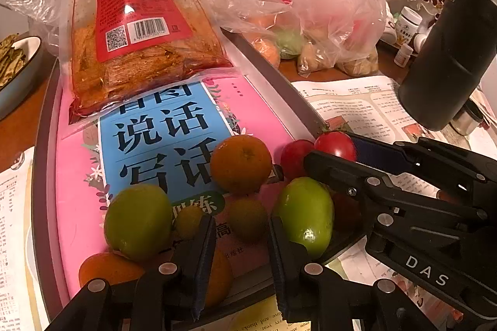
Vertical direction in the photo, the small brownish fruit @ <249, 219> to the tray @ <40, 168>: up.
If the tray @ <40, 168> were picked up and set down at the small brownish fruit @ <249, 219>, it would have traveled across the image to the right.
